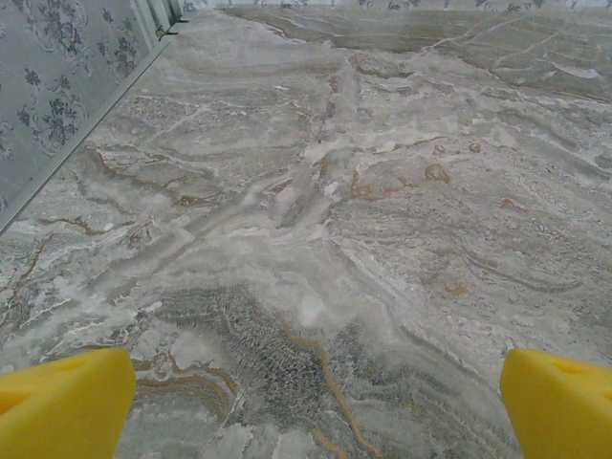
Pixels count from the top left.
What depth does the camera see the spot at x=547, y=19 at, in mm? 322 millimeters.
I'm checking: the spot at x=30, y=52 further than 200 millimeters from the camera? Yes.
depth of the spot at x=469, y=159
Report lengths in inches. 8.7 inches.
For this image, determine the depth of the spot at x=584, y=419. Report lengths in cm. 6.6 centimeters.
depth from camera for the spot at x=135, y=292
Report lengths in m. 0.180 meters.
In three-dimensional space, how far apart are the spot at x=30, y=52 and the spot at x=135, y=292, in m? 0.250 meters.
